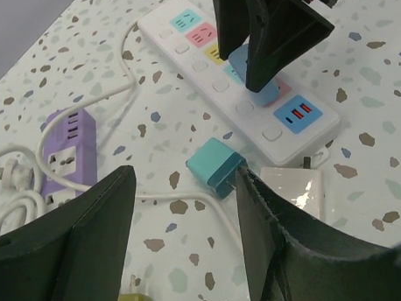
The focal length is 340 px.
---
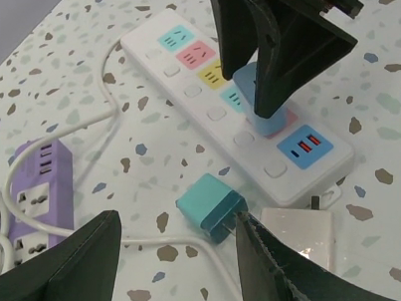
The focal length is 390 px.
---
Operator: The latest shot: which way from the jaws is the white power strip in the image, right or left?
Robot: right
